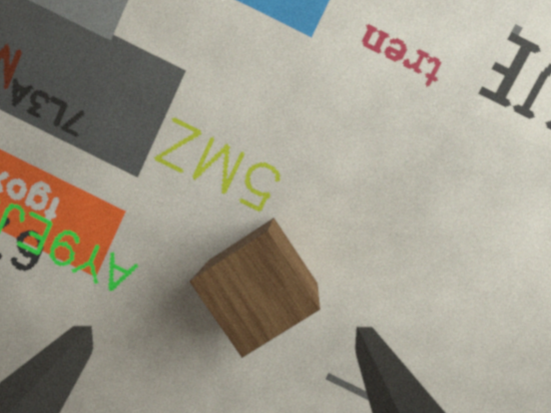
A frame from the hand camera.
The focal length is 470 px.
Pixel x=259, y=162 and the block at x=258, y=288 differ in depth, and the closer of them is the block at x=258, y=288.
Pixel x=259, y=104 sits 0.181m from the camera.
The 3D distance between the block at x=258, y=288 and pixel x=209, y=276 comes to 0.017m.
